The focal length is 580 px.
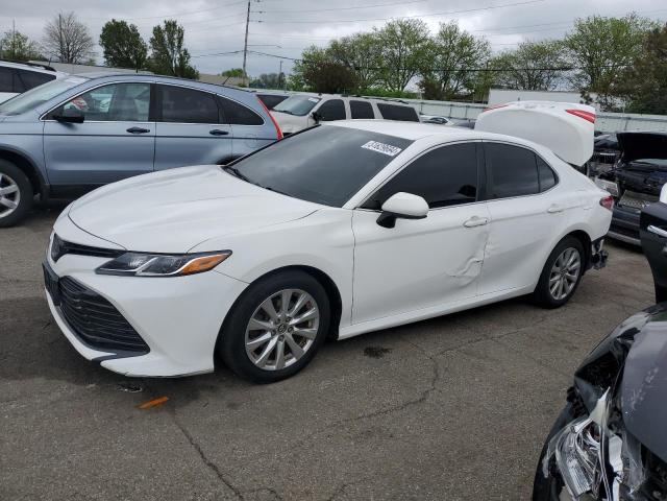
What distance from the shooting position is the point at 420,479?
2756mm

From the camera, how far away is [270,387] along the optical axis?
11.3 feet

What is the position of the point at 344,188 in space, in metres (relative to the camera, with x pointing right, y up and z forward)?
(0.07, 0.41, 3.84)

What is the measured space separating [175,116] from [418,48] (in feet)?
240

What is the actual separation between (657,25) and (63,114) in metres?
65.3

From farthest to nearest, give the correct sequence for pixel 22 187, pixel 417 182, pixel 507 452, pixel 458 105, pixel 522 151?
pixel 458 105
pixel 22 187
pixel 522 151
pixel 417 182
pixel 507 452

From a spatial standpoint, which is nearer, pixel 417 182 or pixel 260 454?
pixel 260 454

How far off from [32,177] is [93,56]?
75.6 m

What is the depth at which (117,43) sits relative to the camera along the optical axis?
70438 mm

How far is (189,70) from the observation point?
63156 millimetres

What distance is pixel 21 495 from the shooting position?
2416mm

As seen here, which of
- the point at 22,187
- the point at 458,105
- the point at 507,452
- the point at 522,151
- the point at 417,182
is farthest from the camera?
the point at 458,105

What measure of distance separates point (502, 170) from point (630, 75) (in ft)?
143

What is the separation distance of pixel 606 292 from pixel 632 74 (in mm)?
42011

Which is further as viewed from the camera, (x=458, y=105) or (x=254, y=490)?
(x=458, y=105)

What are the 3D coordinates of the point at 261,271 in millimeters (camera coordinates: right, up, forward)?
(-399, -118, 3207)

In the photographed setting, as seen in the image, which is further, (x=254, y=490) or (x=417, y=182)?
(x=417, y=182)

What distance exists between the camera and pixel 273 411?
320cm

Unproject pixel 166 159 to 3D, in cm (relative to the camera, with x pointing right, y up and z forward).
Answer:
(-196, 107, 682)

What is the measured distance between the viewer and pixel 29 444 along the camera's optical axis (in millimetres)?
2736

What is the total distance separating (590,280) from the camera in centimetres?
639

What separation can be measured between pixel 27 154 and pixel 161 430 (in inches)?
170

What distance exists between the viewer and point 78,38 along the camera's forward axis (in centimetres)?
7294
